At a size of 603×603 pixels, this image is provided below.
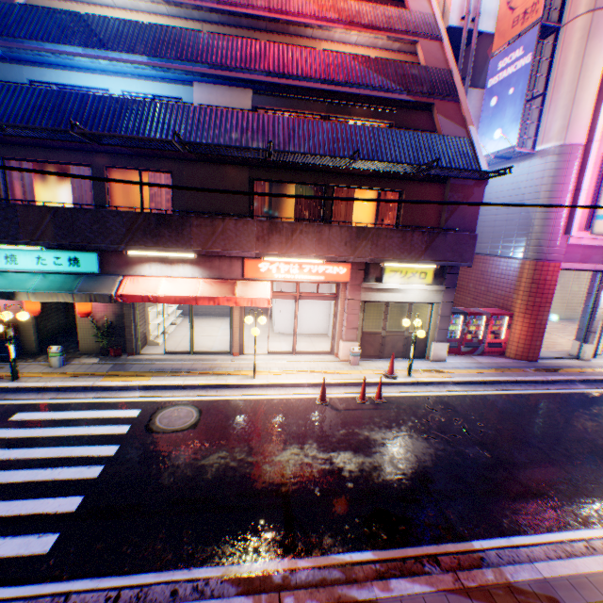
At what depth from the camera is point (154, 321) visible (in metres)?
12.9

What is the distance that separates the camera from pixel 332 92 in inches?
444

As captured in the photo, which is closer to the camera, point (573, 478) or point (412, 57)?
point (573, 478)

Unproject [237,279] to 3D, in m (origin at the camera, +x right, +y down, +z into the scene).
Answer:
(-2.39, -0.83, 11.33)

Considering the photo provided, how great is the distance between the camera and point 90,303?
10938 millimetres

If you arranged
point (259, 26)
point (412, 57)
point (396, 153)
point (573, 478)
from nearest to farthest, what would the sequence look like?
point (573, 478) < point (396, 153) < point (259, 26) < point (412, 57)

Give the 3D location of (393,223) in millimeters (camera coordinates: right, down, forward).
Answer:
(3721, -3148, 12211)

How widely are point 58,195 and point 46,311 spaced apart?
548 cm

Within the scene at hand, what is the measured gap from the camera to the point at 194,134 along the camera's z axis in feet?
30.8

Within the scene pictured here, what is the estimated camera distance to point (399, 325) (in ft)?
52.0

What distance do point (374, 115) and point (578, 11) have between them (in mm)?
7987

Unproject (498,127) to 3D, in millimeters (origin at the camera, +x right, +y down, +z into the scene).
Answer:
(8915, -7851, 13617)

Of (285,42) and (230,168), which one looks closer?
(230,168)

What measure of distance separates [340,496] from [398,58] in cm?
1780

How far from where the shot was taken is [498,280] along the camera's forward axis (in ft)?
47.8

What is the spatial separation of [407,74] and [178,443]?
15.2 m

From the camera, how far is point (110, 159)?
33.0ft

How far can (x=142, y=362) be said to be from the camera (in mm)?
11312

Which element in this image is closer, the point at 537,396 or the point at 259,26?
the point at 537,396

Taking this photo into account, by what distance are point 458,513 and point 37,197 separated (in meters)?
15.2

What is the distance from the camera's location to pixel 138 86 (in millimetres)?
11211

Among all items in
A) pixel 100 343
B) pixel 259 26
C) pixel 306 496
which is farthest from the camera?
pixel 259 26

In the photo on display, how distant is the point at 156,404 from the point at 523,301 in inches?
596
